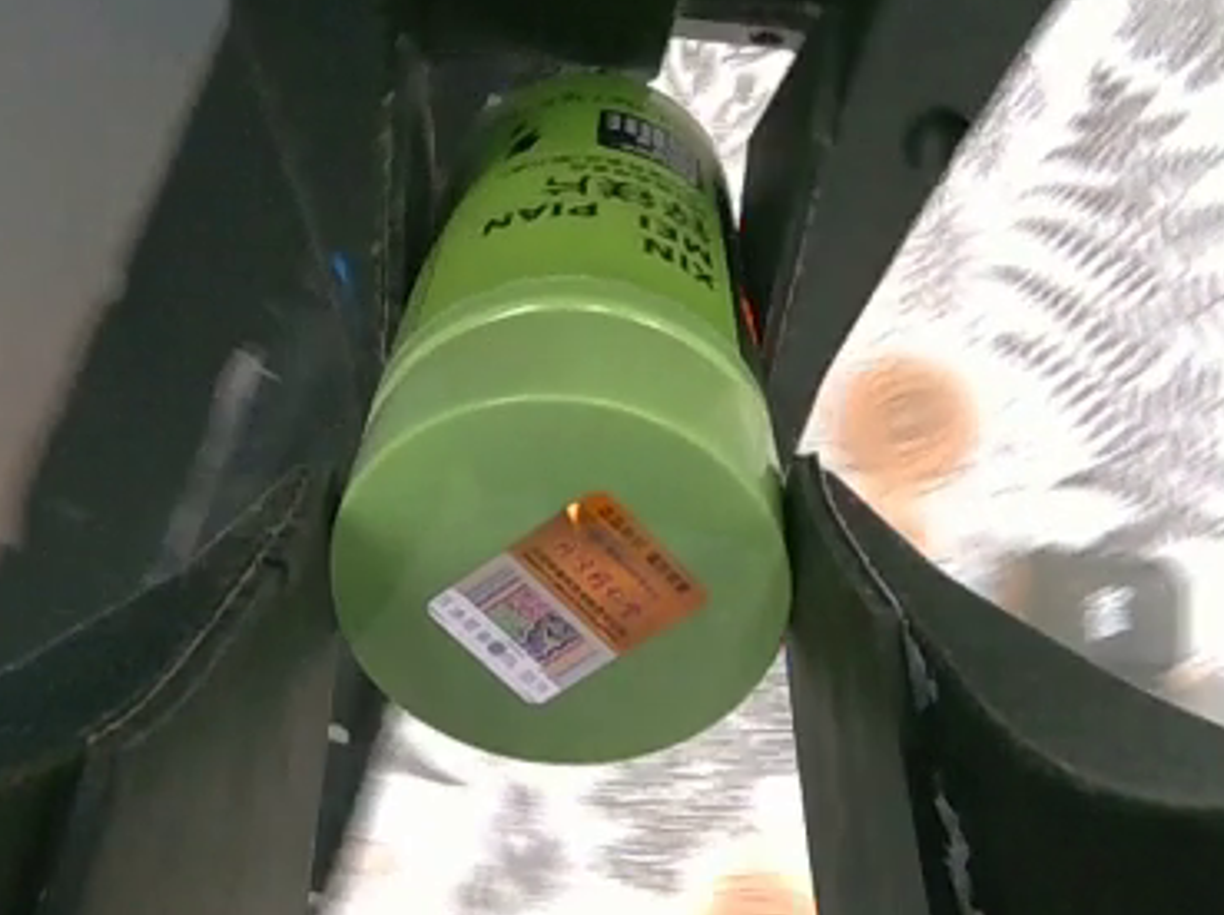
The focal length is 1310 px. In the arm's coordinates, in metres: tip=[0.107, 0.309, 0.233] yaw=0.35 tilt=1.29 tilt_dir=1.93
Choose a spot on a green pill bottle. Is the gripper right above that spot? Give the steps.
Green pill bottle: pixel (555, 548)
Going straight down, the gripper lands at: (569, 500)
Gap right in the picture ≈ 0.000 m
Gap up in the picture ≈ -0.009 m
Picture right, in the arm's axes = (cos(yaw), sin(yaw)) = (cos(0.35), sin(0.35)) = (0.939, 0.343)
Picture up, in the arm's axes = (-sin(yaw), cos(yaw)) = (-0.343, 0.939)
Move = gap right × picture right + gap up × picture up = 0.000 × (0.939, 0.343) + (-0.009) × (-0.343, 0.939) = (0.003, -0.008) m
Target = tip + move = (0.107, 0.309) + (0.003, -0.008) = (0.110, 0.301) m
Length of the move = √(0.003² + (-0.008)²) = 0.009 m
Lined up (within 0.02 m)? 0.009 < 0.02, so yes
